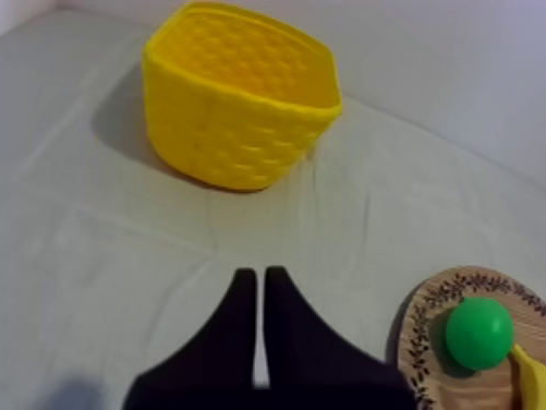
the basket at (238,97) z distance from camera (inches)	13.2
the pear at (480,334) depth (inches)	12.9
the point at (105,210) distance from lens (inches)	14.4
the point at (229,57) z-depth (inches)	20.8
camera proximity the point at (482,137) vs the point at (488,334)	point at (488,334)
dist the pear at (480,334) to the basket at (238,97) (inches)	11.5
camera-nearest of the point at (134,246) and the point at (429,24)	point at (134,246)
